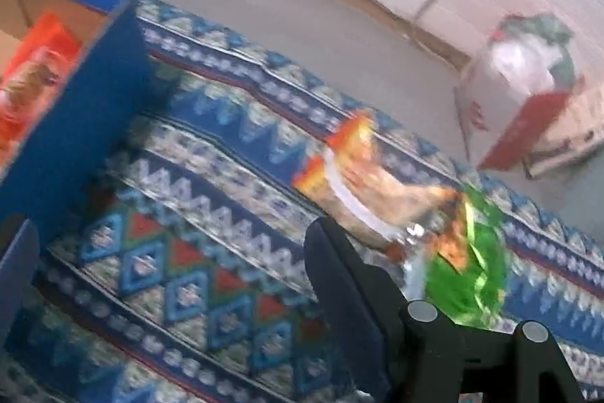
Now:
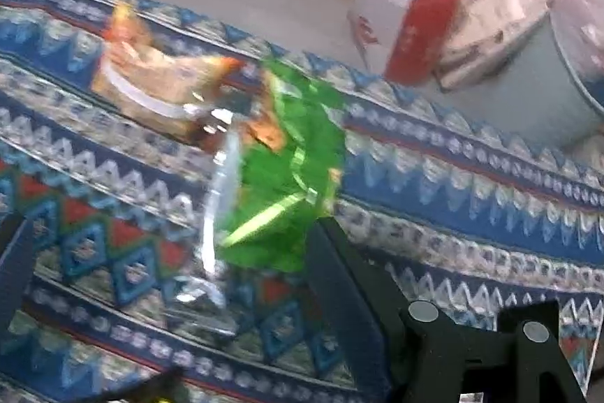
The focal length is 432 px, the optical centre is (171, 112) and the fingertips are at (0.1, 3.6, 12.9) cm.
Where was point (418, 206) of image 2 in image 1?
[537, 314]
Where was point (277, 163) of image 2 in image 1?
[458, 280]
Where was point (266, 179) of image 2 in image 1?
[444, 293]
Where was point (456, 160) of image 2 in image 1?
[570, 276]
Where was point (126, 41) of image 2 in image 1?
[368, 164]
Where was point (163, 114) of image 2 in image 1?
[382, 234]
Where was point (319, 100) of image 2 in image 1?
[493, 224]
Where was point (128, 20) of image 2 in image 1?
[369, 141]
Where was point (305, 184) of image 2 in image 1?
[482, 305]
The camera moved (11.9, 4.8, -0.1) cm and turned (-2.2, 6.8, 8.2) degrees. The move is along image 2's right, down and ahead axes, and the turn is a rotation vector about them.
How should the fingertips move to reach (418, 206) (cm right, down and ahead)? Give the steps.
Match in image 1: (537, 314)
Lens distortion: too large to triangulate
Depth ~ 28.1 cm
Right of the camera ~ 18.6 cm
Down from the camera ~ 7.0 cm
Offset = (right, down, depth) - fingertips = (18.6, 7.0, 28.1) - (0.1, 3.6, 12.9) = (18.5, 3.4, 15.2) cm
If I closed now, would that point be between the fingertips? no
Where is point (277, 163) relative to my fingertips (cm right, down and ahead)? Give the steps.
Match in image 1: (458, 280)
Lens distortion: too large to triangulate
Depth ~ 25.7 cm
Right of the camera ~ 6.5 cm
Down from the camera ~ 3.1 cm
Offset = (right, down, depth) - fingertips = (6.5, 3.1, 25.7) - (0.1, 3.6, 12.9) = (6.4, -0.5, 12.8) cm
If I closed now, would that point be between the fingertips? no
